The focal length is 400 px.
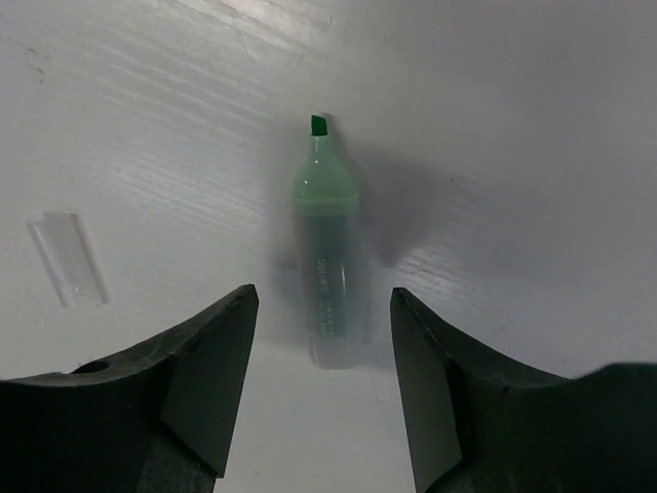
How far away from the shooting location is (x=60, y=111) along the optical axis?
136 mm

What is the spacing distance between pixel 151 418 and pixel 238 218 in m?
0.093

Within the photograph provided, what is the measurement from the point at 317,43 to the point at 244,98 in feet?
0.095

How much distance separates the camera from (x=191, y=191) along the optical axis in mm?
148

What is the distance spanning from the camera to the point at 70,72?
130mm

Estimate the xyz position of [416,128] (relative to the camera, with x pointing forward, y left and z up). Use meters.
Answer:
(0.133, -0.026, 0.038)

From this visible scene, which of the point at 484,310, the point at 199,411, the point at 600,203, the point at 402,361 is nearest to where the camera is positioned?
the point at 199,411

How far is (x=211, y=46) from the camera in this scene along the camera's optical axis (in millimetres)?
124

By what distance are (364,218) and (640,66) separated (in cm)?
9.7

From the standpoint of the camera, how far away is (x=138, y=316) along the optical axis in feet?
0.587

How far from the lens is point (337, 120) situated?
0.435ft

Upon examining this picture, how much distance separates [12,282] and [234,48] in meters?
0.143

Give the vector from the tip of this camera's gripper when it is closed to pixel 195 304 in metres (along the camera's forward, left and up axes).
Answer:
(0.025, 0.055, -0.007)

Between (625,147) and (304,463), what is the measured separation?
214 millimetres

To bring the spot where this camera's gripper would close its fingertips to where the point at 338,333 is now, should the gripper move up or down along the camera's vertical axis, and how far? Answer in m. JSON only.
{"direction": "down", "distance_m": 0.019}

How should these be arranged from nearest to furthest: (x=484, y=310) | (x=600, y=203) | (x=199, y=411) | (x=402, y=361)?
(x=199, y=411) → (x=402, y=361) → (x=600, y=203) → (x=484, y=310)

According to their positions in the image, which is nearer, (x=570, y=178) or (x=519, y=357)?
(x=570, y=178)

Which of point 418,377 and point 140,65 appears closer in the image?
point 418,377

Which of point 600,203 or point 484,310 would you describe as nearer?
point 600,203

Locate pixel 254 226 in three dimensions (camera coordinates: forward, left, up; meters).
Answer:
(0.153, 0.032, 0.007)

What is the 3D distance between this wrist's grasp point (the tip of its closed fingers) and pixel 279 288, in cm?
2.5

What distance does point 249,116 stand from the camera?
0.134m

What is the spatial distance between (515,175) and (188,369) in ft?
0.389

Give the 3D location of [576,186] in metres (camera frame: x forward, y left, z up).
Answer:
(0.139, -0.083, 0.020)

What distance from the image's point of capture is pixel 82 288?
17.3cm

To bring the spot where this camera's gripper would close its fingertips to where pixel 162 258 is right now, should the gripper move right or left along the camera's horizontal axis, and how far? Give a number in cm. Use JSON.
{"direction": "left", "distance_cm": 6.5}

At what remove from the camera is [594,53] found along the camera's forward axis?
0.391 feet
